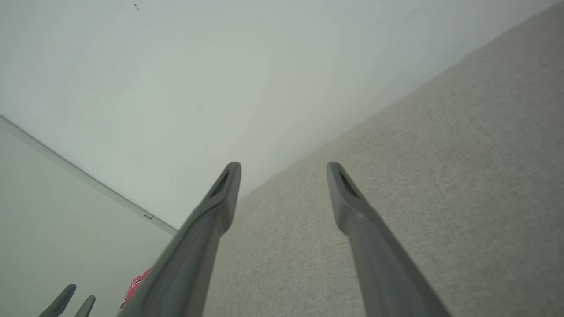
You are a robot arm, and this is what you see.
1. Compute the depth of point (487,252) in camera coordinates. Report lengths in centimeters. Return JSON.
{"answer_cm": 14.9}
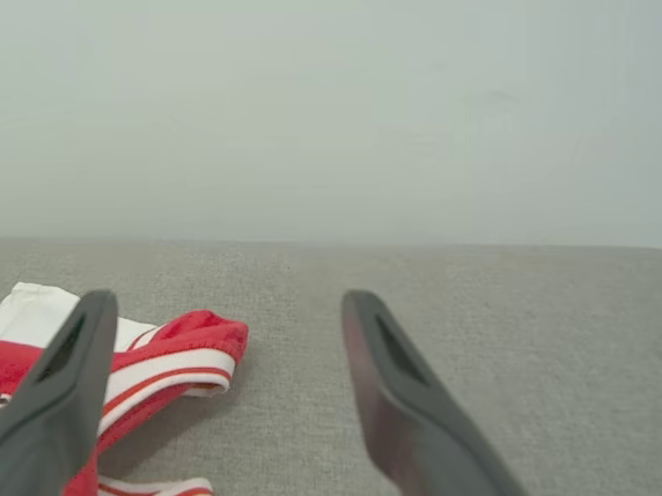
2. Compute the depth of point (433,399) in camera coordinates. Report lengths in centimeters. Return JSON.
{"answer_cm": 8.2}
